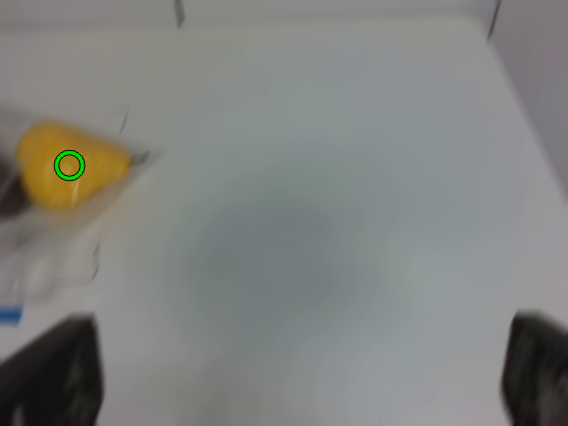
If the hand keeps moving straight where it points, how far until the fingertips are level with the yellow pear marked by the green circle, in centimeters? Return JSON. {"answer_cm": 35.2}
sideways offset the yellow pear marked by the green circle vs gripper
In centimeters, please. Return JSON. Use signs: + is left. {"left_cm": 18.8}
